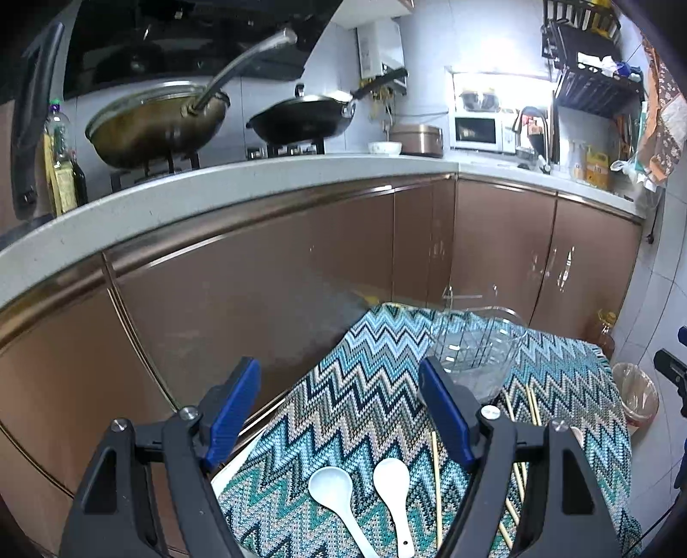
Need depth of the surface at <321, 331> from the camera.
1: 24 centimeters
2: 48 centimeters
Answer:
2
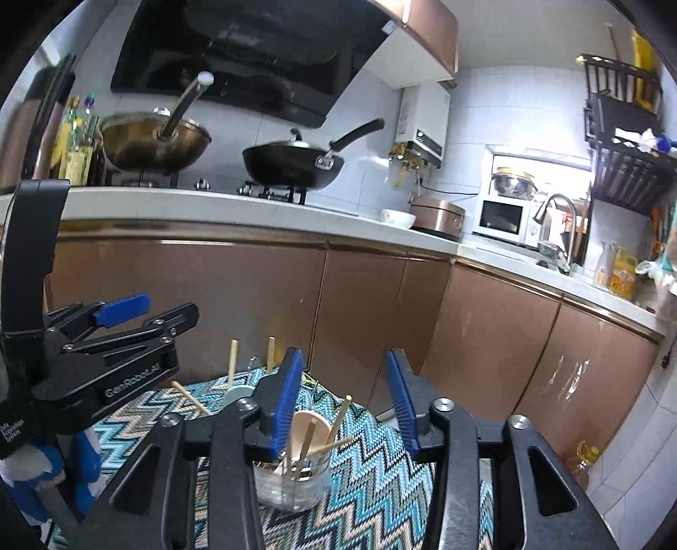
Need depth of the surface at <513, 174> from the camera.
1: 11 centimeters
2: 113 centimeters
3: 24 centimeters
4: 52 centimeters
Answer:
2
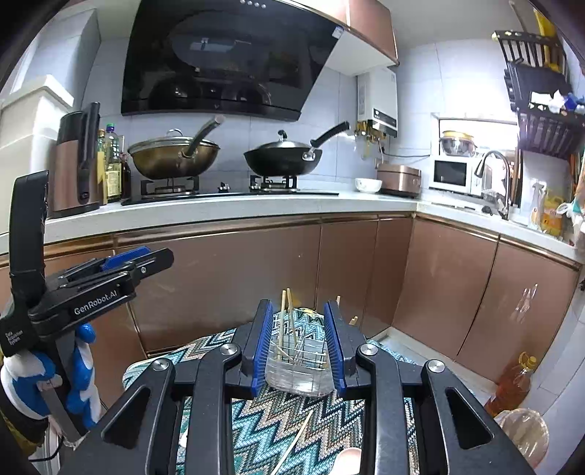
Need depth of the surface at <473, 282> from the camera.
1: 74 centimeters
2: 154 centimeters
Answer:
1
